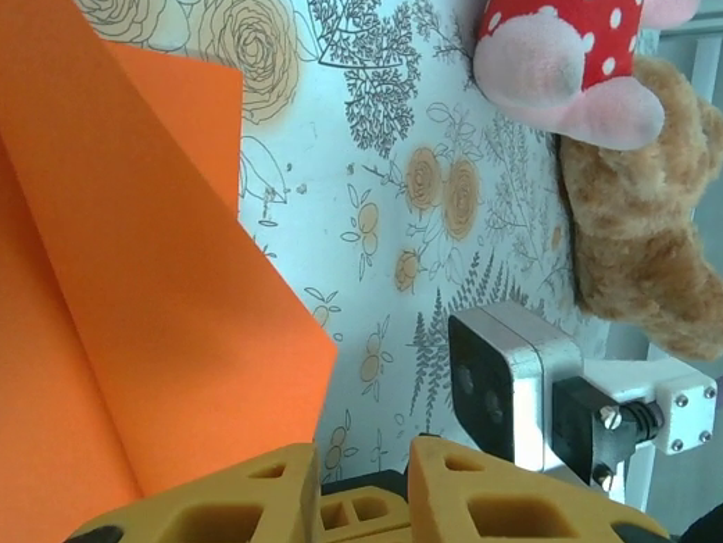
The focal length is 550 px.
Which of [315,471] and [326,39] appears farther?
[326,39]

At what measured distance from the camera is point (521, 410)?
0.154m

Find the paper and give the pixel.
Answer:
(83,278)

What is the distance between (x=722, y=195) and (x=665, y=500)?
1.244 ft

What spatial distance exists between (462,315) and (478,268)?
124mm

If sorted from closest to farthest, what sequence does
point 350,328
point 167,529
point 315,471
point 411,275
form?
point 167,529
point 315,471
point 350,328
point 411,275

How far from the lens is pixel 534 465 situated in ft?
0.523

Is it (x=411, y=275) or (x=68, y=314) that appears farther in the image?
(x=411, y=275)

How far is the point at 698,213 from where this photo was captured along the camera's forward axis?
0.682 meters

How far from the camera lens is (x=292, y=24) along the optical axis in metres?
0.158

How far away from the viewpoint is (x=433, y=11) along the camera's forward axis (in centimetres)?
22.1

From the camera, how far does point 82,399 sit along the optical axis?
119 mm

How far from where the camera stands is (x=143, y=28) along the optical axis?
121 mm

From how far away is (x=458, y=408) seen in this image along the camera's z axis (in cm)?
19.3

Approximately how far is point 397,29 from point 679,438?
163 mm

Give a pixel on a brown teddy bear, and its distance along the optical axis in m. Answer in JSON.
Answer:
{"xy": [644, 236], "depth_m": 0.379}

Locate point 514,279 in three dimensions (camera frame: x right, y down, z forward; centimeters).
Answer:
(9.7, 0.5, 35.0)

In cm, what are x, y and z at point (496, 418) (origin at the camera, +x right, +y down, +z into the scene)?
(4.0, 4.4, 16.5)

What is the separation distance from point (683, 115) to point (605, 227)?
0.279ft
